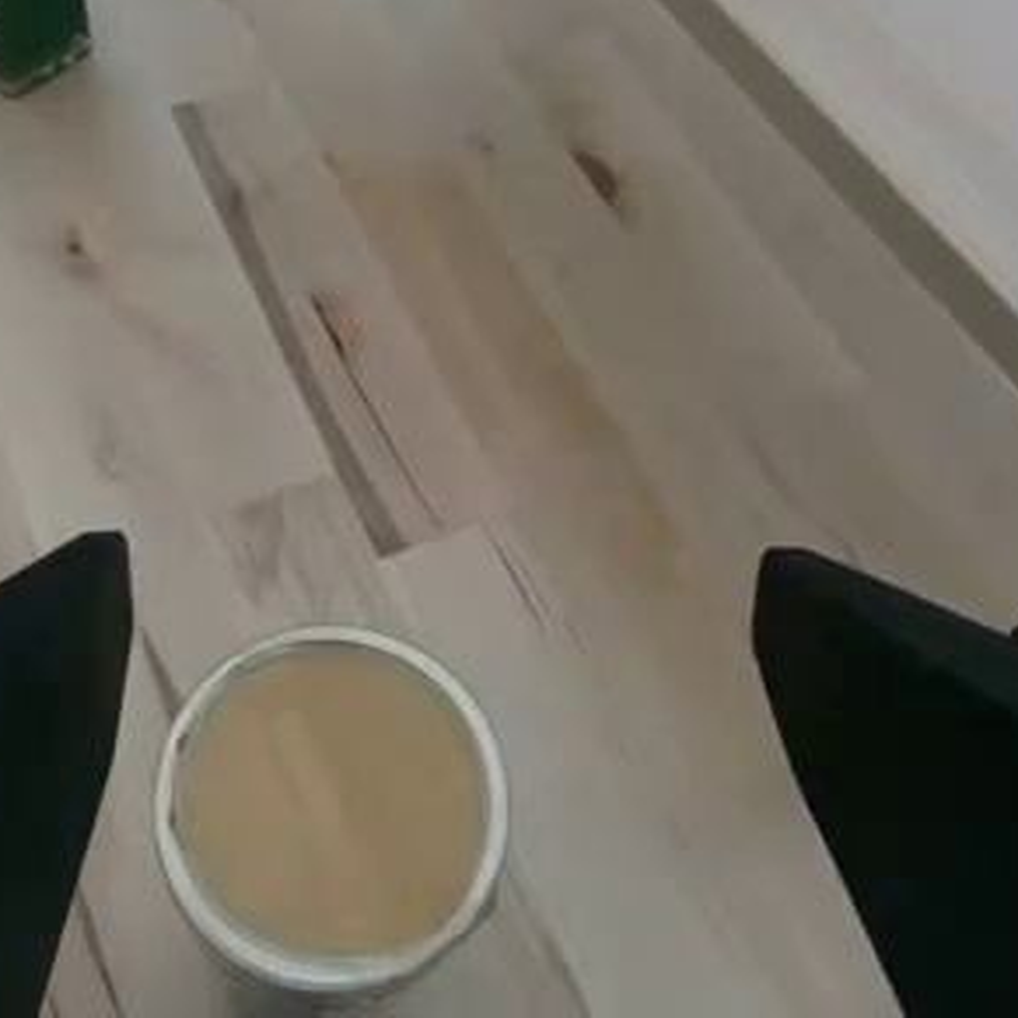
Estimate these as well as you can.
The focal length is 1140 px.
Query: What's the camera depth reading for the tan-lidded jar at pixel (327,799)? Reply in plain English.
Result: It's about 19 cm away.
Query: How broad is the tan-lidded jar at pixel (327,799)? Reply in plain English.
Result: It's about 6 cm across.
